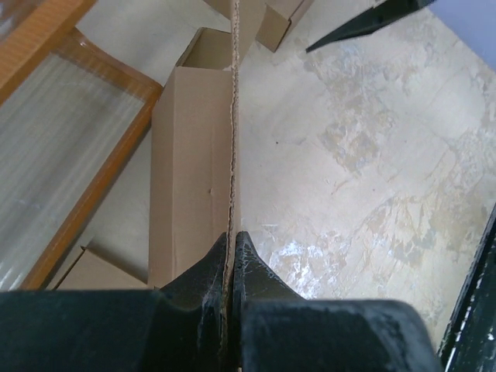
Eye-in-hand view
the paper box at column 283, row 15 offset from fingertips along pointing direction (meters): 0.33
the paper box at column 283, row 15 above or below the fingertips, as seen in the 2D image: above
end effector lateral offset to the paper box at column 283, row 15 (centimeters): 5 right
